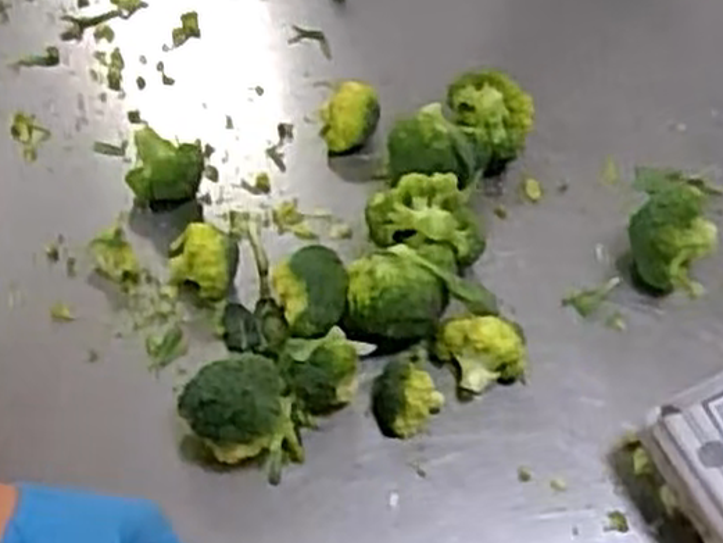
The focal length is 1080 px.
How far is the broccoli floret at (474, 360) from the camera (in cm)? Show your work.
Edges: (432, 352), (527, 352)
Physical size ≈ 5.6 cm
Apparent size = 527 - 432 = 95 px
Depth = focal length * physical size / apparent size = 1080 * 5.6 / 95 = 63.7 cm
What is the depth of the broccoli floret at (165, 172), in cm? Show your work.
Edges: (152, 128), (152, 210)
Physical size ≈ 5.3 cm
Apparent size = 210 - 128 = 82 px
Depth = focal length * physical size / apparent size = 1080 * 5.3 / 82 = 69.8 cm
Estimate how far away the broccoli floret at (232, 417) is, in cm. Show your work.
Edges: (266, 357), (267, 480)
Physical size ≈ 6.8 cm
Apparent size = sqrt((267 - 266)^2 + (480 - 357)^2) = 123 px
Depth = focal length * physical size / apparent size = 1080 * 6.8 / 123 = 59.7 cm
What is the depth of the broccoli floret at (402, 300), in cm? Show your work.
Edges: (345, 301), (449, 301)
Physical size ≈ 6.3 cm
Apparent size = 449 - 345 = 104 px
Depth = focal length * physical size / apparent size = 1080 * 6.3 / 104 = 65.4 cm
